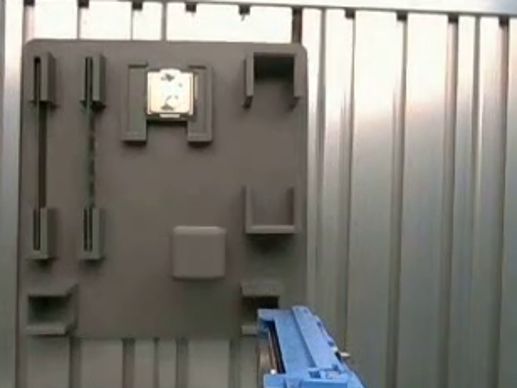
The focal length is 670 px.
(1) I'm wondering whether the grey parts tray is less wide than 5 inches. Write 1 for yes and 0 for no.
Solution: 0
(2) Let me know the depth of the grey parts tray. Use inches.
Solution: 19.2 inches
